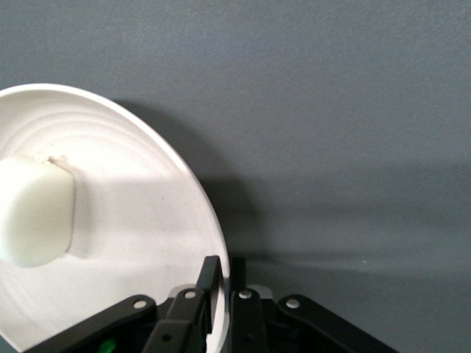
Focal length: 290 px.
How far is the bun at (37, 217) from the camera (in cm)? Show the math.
True size: about 6.4 cm
Endpoints: (37, 159), (37, 266)
Apparent size = 266 - 159 = 107 px
Distance from the camera = focal length * true size / apparent size = 290 * 6.4 / 107 = 17.3 cm
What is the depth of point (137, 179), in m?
0.170
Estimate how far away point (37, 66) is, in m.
0.166
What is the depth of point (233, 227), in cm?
16.4
